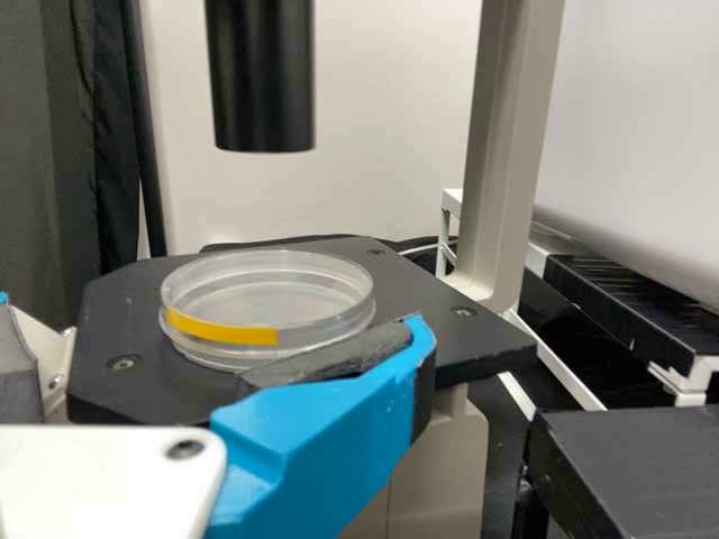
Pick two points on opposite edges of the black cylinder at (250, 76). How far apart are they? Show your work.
Actual size: about 4.2 cm
Edges: (210, 76), (314, 76)
Size in the image = 314 - 210 = 104 px
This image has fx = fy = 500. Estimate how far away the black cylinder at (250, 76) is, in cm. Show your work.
Distance = focal length * actual size / size in the image = 500 * 4.2 / 104 = 20.2 cm
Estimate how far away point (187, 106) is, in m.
0.90
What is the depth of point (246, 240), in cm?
99.4
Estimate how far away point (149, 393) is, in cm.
17.5
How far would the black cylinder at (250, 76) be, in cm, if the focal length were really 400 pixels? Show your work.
Distance = focal length * actual size / size in the image = 400 * 4.2 / 104 = 16.2 cm
